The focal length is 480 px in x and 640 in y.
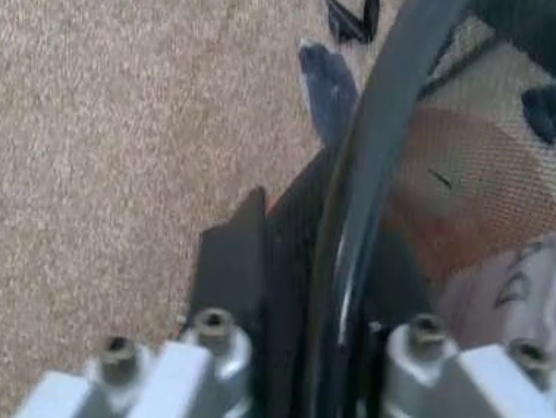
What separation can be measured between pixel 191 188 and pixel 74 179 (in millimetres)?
78

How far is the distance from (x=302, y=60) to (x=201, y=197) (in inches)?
4.71

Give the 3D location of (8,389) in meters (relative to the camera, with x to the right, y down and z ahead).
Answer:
(-0.162, 0.081, 0.275)

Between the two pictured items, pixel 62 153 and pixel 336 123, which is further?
pixel 336 123

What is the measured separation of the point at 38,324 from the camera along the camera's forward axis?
28.6cm

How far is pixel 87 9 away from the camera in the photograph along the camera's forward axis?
32.5 cm

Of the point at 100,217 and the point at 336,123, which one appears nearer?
the point at 100,217

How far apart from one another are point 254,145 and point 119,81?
0.336ft

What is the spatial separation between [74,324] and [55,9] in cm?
16.0

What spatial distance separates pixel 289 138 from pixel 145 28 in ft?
0.400

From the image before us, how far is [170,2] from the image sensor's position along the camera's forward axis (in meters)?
0.348

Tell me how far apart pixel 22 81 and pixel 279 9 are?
193 mm

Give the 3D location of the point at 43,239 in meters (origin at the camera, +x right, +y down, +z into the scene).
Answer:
(-0.149, 0.015, 0.295)

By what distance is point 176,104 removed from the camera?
339 mm

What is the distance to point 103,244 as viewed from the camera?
308 millimetres

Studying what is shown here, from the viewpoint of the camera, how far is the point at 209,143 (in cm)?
34.5

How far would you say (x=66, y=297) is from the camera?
0.295 metres

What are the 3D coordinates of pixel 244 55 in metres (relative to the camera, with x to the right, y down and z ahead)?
(-0.026, -0.088, 0.365)

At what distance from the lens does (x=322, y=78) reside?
0.387m

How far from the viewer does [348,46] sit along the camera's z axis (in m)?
0.400
